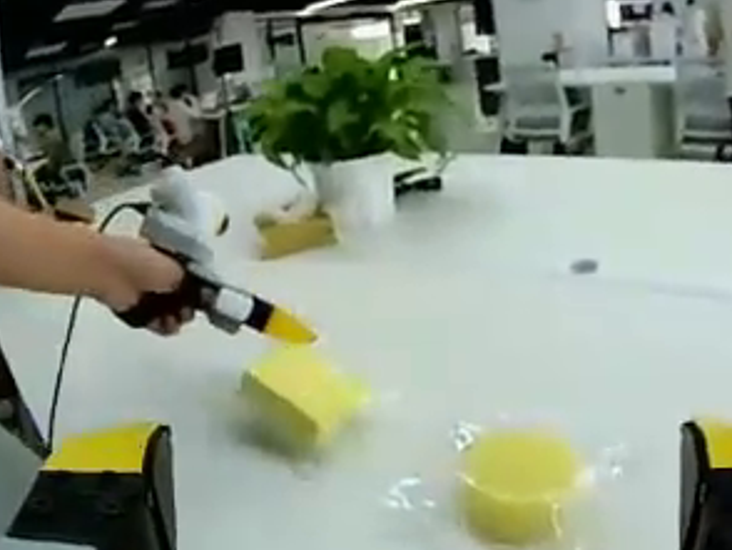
Please, the length of the plant? -> 36.1 centimetres
Estimate the plant's real width, not how big it looks in the image. -> 18.5 centimetres
Which has the lower depth value, the plant or the yellow-green block at 302,396? -> the yellow-green block
camera to the round yellow block at 516,471 distance pls -> 29.6 centimetres
